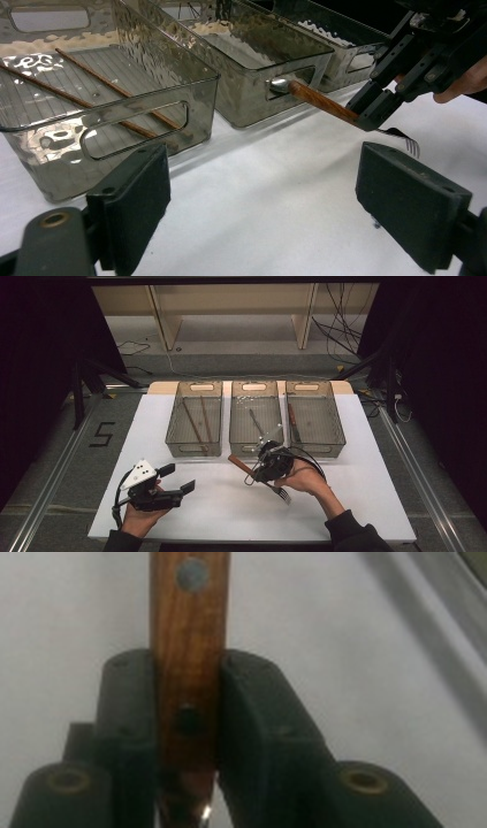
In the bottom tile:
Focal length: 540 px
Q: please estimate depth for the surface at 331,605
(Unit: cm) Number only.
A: 16.5
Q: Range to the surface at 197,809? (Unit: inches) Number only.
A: 3.7
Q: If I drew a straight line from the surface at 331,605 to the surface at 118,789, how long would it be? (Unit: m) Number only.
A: 0.110
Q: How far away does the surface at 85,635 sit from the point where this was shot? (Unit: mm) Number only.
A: 161
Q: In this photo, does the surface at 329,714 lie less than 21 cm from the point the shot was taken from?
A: Yes.
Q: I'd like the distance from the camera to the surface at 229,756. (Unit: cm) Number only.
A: 8.7
